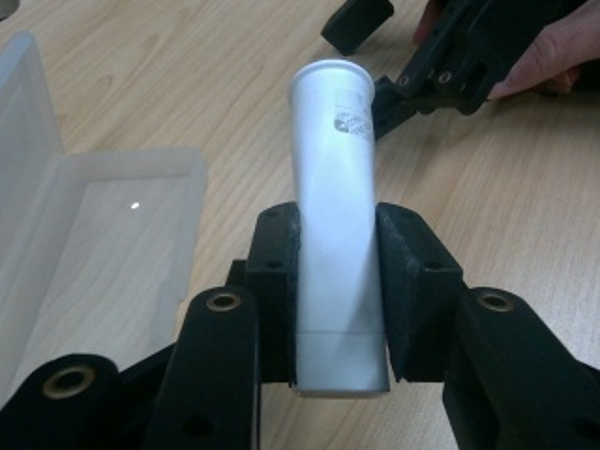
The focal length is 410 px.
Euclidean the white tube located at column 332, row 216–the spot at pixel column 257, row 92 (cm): 17
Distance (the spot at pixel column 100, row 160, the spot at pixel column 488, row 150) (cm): 21
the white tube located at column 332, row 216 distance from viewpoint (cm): 10
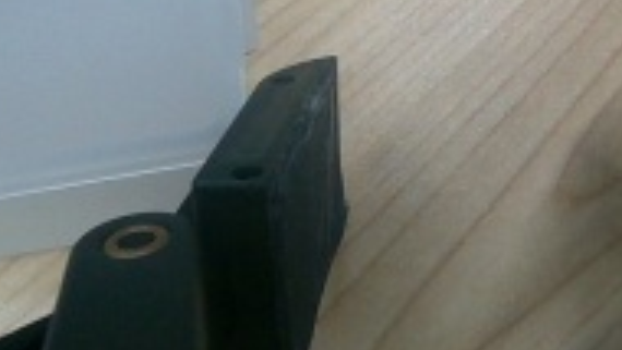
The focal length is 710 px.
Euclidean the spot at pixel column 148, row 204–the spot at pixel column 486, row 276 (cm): 5
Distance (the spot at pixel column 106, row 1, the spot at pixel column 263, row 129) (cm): 4
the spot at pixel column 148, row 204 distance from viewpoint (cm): 10
